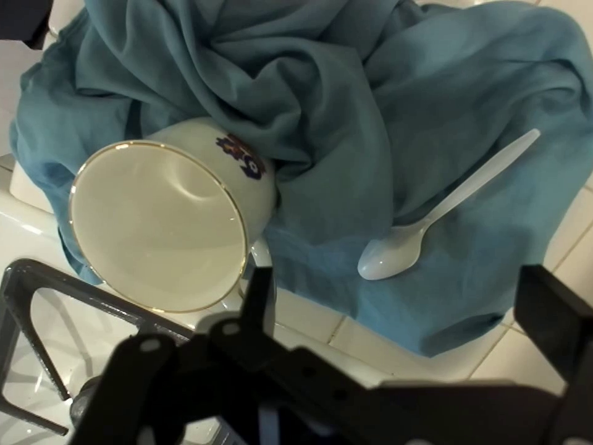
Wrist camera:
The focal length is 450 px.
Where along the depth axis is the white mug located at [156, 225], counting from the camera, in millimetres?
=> 226 mm
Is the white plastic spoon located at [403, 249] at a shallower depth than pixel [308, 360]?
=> nope
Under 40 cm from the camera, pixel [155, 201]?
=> yep
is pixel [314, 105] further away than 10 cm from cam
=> yep
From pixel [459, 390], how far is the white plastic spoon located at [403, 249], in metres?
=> 0.202 m
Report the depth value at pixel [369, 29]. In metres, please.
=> 0.242 m
